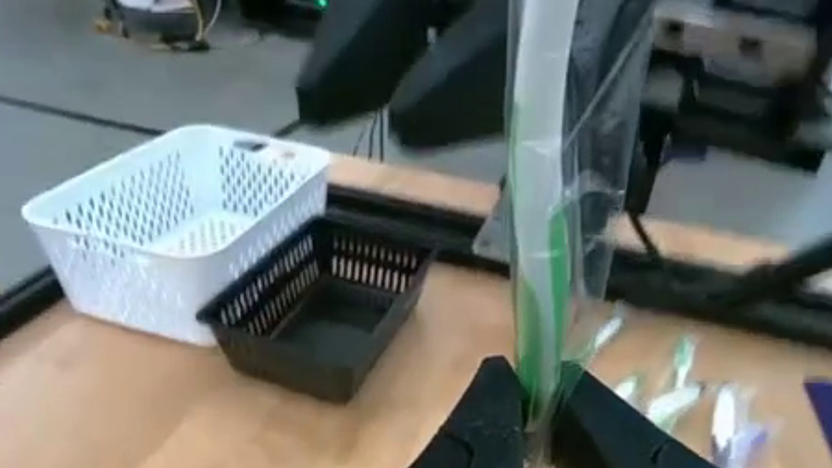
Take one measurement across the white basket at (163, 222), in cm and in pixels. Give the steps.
True size: about 20.8 cm
Opposite edges: (68, 298), (326, 169)
Apparent size = sqrt((326 - 68)^2 + (298 - 169)^2) = 288 px
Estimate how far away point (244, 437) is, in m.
0.364
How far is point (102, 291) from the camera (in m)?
0.410
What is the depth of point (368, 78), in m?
0.135
